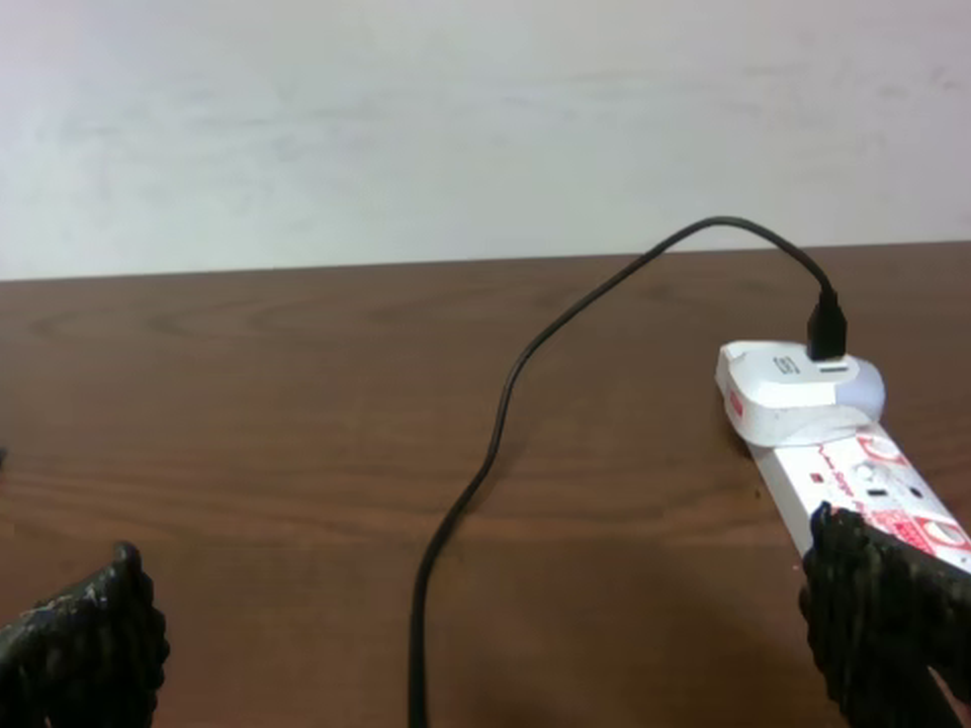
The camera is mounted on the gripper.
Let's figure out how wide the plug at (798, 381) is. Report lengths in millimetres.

52 millimetres

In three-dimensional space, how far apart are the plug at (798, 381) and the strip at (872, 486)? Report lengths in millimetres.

57 millimetres

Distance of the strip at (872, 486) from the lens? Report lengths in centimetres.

29.7 centimetres

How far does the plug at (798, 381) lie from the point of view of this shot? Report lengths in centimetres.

31.7 centimetres

